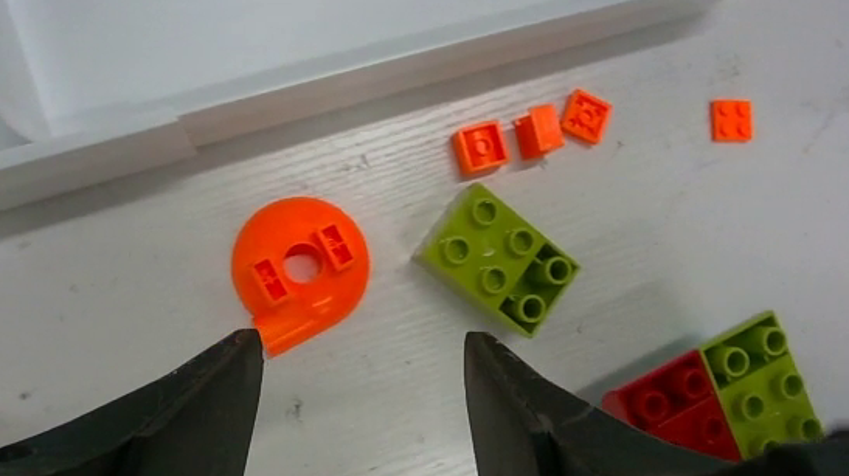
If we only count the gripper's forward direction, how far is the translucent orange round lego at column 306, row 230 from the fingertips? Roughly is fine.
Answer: Roughly 59 mm.
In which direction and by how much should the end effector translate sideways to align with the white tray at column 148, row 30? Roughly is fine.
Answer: Left by 75 mm.
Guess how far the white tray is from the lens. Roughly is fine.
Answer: Roughly 200 mm.
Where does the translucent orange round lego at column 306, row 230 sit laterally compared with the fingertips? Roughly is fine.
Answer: Left by 23 mm.
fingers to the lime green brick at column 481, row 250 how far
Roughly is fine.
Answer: Roughly 69 mm.
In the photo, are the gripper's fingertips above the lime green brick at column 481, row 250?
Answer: No.
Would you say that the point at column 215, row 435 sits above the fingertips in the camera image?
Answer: No.
